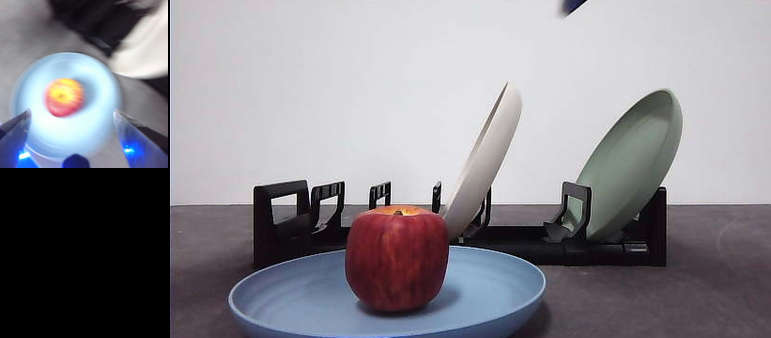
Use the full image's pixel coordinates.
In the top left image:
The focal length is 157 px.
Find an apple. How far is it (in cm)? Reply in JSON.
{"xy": [64, 96], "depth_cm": 25.1}
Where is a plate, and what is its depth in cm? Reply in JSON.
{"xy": [98, 115], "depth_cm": 29.7}
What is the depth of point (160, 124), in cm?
29.0
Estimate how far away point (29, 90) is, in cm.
32.2
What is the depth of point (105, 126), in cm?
29.1
